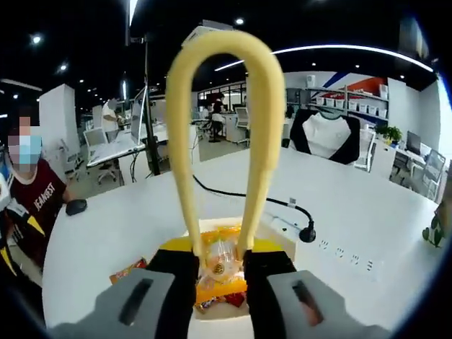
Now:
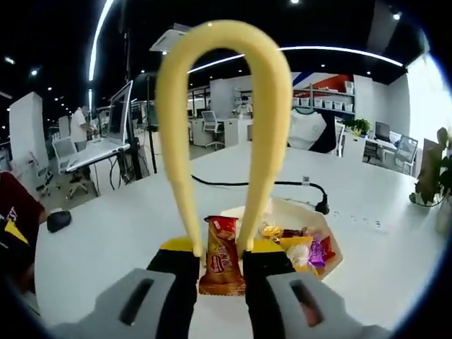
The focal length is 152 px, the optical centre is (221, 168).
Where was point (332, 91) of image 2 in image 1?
[367, 94]
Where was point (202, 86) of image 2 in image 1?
[239, 82]
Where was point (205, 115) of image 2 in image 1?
[239, 111]
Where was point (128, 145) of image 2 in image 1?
[143, 145]
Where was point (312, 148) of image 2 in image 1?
[333, 157]
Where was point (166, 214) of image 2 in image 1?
[159, 212]
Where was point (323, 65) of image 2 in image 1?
[357, 66]
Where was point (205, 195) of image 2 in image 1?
[198, 200]
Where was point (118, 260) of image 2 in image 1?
[112, 242]
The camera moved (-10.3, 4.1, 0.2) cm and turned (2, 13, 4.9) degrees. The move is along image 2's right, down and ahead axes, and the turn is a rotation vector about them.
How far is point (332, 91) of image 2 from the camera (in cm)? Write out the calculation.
Same point in image 1: (367, 94)
Lens distortion: too large to triangulate
Depth by eye: about 305.4 cm
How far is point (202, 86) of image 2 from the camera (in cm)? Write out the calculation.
Same point in image 1: (239, 82)
Lens distortion: too large to triangulate
Depth by eye: about 528.0 cm
